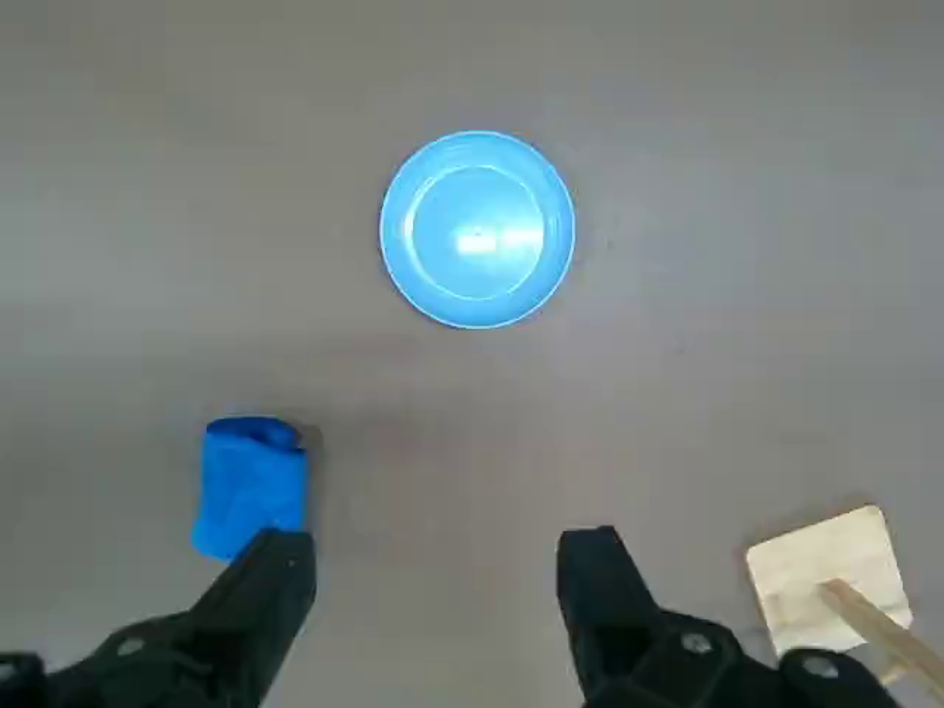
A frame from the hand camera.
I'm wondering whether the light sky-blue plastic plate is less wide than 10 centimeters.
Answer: no
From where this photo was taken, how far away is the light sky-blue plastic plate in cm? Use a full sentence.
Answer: The distance from the camera to the light sky-blue plastic plate is 59.3 centimeters.
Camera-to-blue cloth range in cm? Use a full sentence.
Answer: The blue cloth lies at roughly 59.6 centimeters from the camera.
